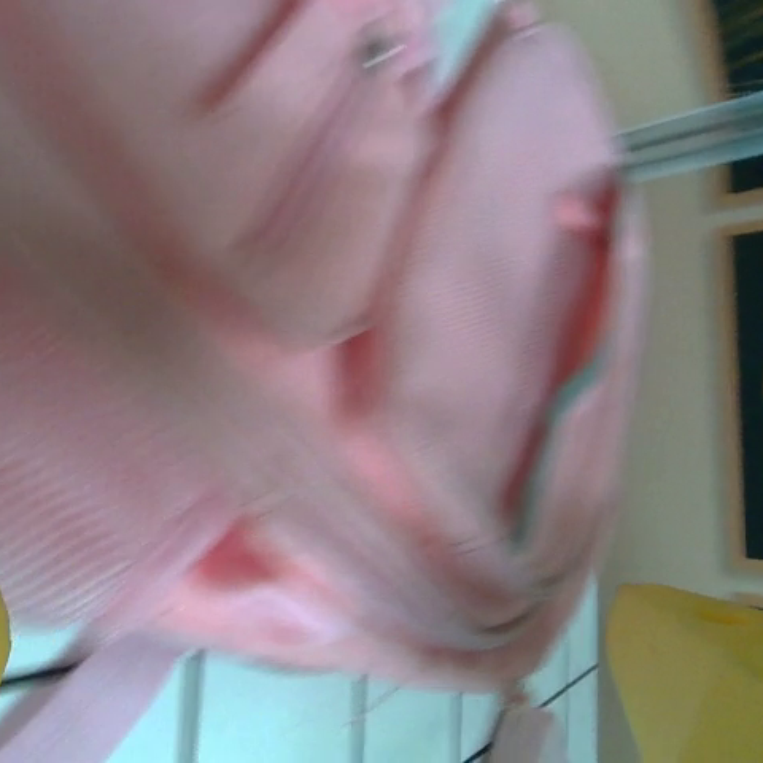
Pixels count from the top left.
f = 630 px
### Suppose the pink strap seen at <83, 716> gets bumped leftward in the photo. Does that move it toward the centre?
No

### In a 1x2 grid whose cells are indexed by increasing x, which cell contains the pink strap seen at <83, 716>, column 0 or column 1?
Column 0

